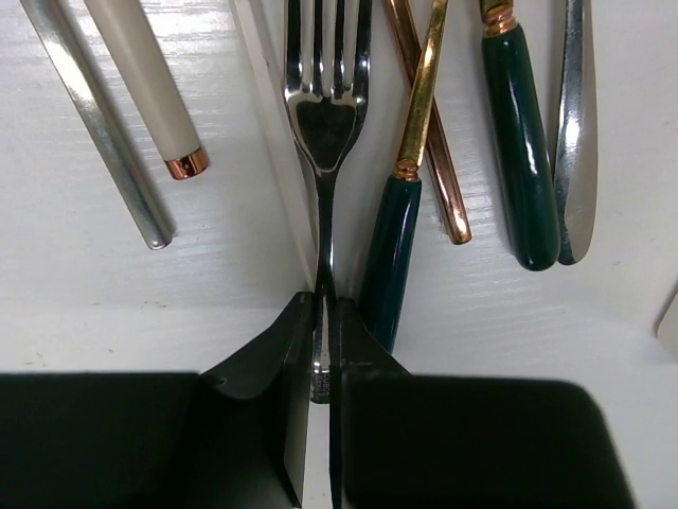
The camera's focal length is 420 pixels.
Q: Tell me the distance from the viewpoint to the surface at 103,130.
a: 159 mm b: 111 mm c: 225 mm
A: b
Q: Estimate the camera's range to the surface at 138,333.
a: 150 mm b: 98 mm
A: a
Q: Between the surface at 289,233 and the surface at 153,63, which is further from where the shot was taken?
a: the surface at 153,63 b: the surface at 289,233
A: b
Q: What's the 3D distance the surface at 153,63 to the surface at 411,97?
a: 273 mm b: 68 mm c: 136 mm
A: b
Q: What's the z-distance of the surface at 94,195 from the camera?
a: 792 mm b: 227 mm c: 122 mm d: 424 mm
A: c
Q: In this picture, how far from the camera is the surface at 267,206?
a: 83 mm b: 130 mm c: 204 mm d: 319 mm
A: b
